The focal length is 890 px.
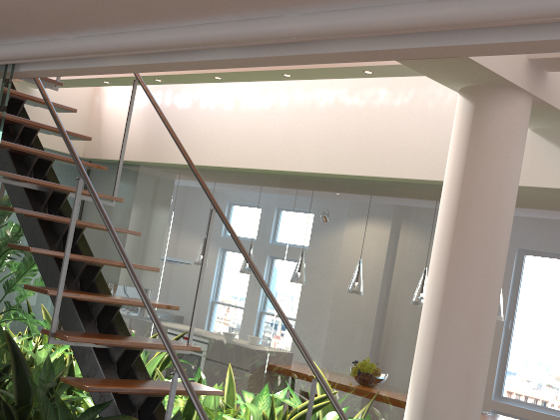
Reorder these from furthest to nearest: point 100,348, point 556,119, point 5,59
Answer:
point 556,119 > point 100,348 > point 5,59

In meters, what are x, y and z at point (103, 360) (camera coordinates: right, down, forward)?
(-0.78, 0.67, 3.88)

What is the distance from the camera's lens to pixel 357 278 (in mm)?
5451

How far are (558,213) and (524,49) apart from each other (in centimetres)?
572

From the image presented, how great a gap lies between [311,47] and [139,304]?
1.86 meters

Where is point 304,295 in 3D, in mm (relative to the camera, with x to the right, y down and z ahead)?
(159, 554, 5705)

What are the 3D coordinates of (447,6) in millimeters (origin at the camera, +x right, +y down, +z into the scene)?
(413, -502, 2219)

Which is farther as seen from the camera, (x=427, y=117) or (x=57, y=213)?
(x=427, y=117)

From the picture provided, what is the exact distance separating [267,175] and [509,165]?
2422mm

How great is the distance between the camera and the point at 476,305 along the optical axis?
3889mm

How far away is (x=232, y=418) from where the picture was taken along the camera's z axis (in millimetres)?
5002

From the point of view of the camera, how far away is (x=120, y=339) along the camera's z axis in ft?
12.7

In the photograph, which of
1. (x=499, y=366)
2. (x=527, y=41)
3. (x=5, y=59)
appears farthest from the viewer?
(x=499, y=366)

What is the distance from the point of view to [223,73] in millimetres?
5251

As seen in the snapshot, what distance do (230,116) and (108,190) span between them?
1.57 metres

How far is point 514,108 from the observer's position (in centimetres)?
396

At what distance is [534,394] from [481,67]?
6587 mm

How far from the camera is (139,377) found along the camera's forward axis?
395 centimetres

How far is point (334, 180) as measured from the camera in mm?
5705

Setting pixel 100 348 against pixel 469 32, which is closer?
pixel 469 32

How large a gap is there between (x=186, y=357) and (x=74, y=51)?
11.3ft

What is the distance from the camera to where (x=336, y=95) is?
18.4 feet

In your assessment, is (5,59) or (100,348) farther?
(100,348)
